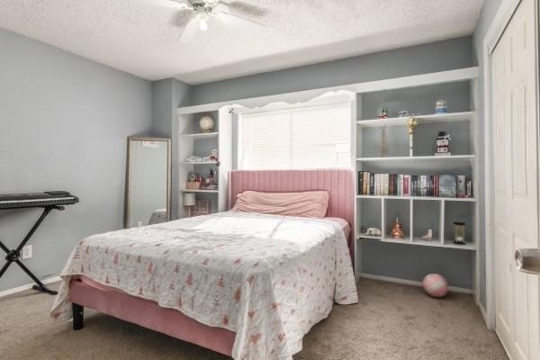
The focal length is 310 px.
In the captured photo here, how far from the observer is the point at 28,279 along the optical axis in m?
3.10

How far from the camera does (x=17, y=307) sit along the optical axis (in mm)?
2629

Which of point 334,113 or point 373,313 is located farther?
point 334,113

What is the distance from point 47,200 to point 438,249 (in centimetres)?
384

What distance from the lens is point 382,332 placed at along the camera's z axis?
2193 millimetres

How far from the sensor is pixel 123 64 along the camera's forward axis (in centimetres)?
382

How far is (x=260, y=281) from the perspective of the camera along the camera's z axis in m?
1.52

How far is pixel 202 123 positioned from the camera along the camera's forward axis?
4.30 metres

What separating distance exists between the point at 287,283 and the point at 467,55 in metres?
2.90

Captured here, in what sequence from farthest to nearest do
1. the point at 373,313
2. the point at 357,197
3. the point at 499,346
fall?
the point at 357,197 > the point at 373,313 > the point at 499,346

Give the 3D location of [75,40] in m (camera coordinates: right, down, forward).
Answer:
(-1.99, -1.43, 3.14)

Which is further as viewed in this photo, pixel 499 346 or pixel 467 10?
pixel 467 10

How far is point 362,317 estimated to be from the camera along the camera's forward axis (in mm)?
2430

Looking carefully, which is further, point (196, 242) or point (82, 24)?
point (82, 24)

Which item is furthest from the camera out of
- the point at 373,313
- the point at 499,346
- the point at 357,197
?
the point at 357,197

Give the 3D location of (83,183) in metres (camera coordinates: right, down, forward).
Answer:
(-2.18, 0.04, 3.58)

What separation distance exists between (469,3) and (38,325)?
417 centimetres

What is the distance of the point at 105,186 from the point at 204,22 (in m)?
2.49

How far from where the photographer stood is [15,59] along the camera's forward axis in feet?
9.84

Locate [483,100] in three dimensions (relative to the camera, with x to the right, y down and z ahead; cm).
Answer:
(170, -63, 245)

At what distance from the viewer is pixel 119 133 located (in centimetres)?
400

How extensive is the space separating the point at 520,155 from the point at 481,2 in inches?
61.5

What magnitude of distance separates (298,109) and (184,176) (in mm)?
1866
